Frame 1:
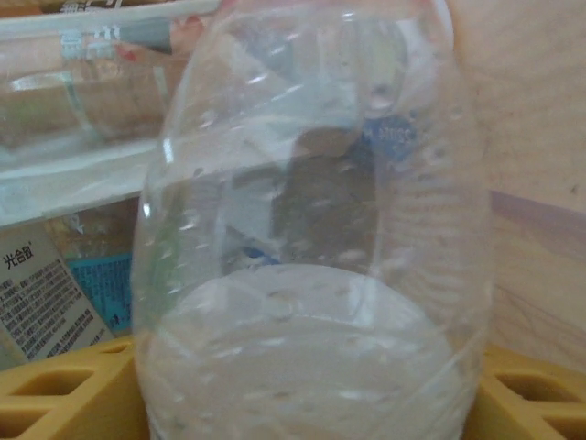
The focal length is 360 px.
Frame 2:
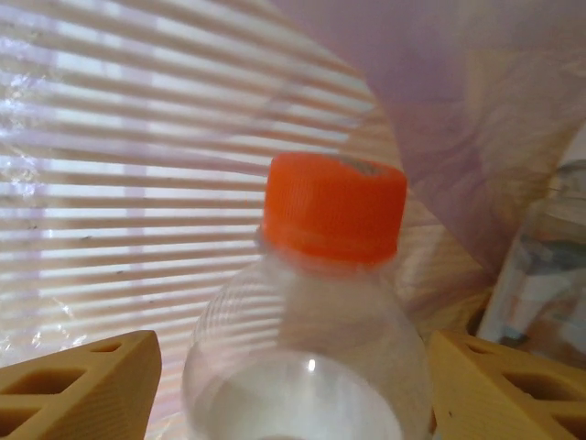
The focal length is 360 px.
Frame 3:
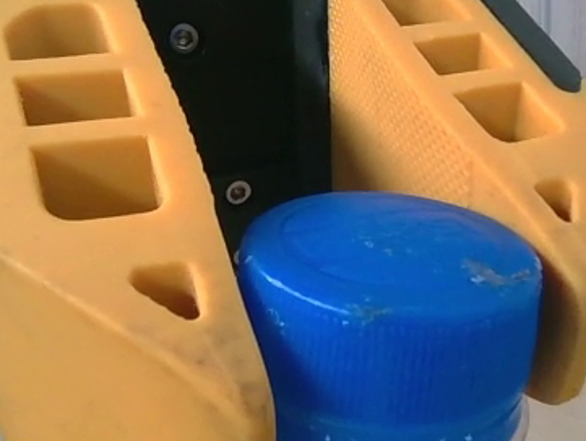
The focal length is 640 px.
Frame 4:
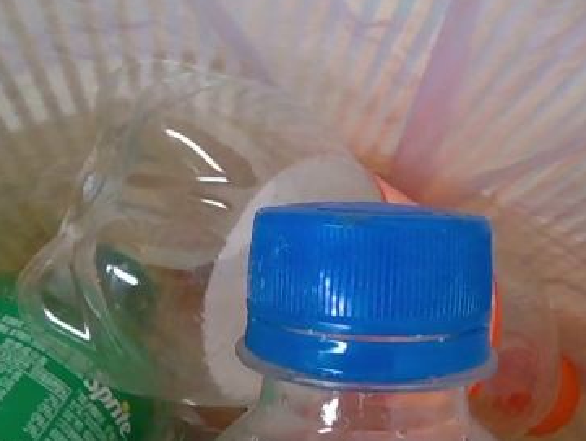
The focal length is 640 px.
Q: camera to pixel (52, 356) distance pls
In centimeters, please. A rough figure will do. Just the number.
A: 13
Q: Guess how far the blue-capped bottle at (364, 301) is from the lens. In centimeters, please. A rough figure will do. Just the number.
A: 7
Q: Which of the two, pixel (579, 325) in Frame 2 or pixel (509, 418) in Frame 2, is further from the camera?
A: pixel (579, 325) in Frame 2
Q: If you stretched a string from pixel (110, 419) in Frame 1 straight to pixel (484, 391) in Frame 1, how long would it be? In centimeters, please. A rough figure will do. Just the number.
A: 7
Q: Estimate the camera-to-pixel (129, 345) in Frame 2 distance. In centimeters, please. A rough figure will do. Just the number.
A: 8
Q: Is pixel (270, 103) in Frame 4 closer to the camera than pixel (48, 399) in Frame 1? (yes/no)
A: no
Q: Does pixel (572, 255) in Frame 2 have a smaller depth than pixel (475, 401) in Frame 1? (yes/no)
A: no
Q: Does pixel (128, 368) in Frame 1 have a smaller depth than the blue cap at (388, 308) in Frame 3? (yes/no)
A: no
